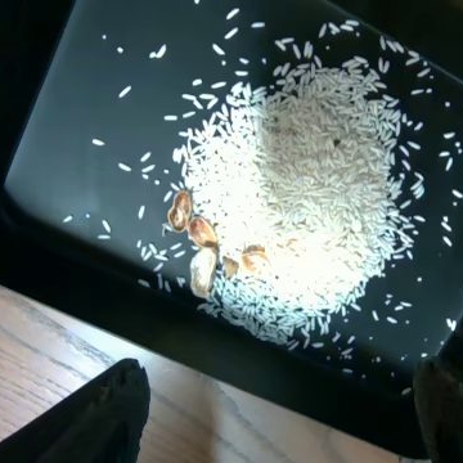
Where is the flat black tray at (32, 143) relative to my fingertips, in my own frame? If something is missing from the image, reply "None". 0.118 m to the left; 0.022 m up; 0.128 m forward
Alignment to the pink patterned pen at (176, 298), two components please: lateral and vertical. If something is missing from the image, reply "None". None
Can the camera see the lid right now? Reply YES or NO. NO
